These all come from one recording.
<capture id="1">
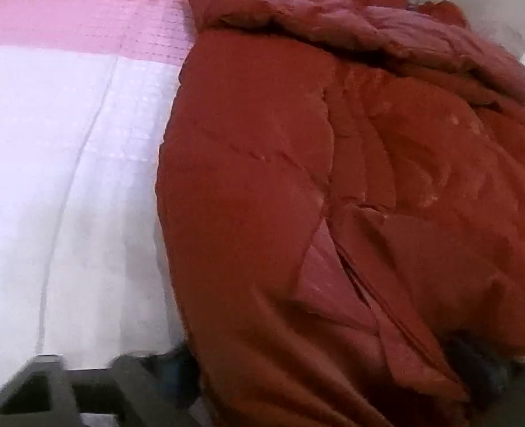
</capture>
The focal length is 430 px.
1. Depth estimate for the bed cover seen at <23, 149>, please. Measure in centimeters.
About 19.3cm.
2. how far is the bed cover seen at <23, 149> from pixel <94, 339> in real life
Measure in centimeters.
About 11.3cm.
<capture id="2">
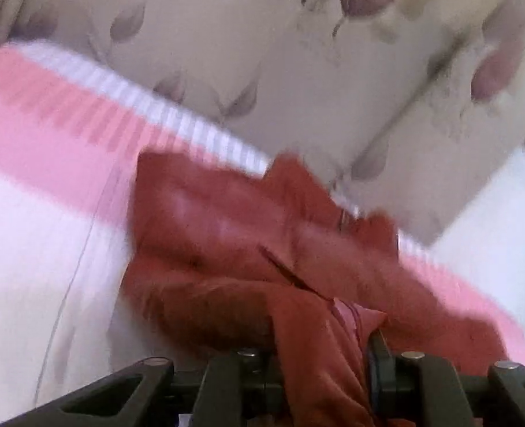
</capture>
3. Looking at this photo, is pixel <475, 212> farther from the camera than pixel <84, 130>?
Yes.
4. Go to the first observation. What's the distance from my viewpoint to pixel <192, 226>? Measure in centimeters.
About 14.5cm.
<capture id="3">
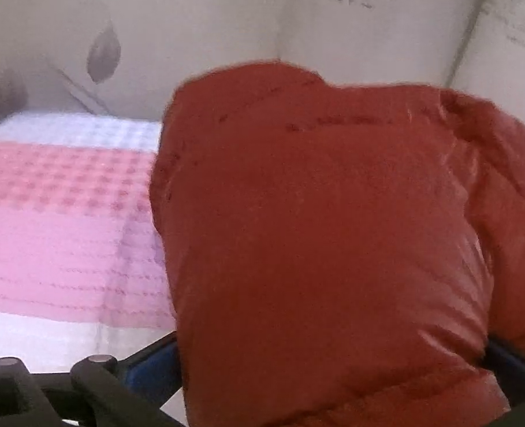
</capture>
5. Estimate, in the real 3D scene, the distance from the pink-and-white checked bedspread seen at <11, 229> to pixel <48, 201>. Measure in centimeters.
About 6.0cm.
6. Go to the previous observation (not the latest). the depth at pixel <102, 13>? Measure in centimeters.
About 65.5cm.
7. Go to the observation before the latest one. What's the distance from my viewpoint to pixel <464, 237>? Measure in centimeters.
About 85.1cm.
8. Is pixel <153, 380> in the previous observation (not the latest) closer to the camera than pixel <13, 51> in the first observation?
Yes.
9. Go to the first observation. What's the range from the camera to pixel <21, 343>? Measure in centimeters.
About 12.7cm.
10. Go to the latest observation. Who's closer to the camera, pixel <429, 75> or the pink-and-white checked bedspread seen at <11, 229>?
The pink-and-white checked bedspread seen at <11, 229>.
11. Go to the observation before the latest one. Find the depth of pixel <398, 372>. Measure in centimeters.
About 9.6cm.
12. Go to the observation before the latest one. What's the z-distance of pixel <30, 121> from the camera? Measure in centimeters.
About 45.5cm.
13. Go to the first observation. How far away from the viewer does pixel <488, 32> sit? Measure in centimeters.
About 61.3cm.
